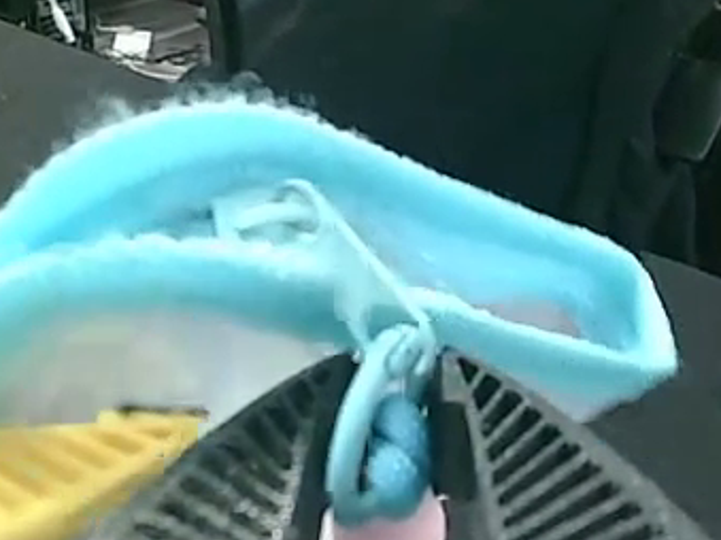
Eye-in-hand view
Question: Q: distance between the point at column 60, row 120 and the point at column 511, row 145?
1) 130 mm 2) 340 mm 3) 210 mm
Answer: 2

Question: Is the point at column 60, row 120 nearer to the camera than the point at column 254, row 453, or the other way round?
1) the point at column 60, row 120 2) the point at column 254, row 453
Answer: 2

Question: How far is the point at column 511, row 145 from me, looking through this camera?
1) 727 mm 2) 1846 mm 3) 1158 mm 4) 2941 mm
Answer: 1

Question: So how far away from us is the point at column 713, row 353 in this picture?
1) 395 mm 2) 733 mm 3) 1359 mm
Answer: 1

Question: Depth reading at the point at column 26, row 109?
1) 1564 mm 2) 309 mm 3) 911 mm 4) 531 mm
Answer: 4

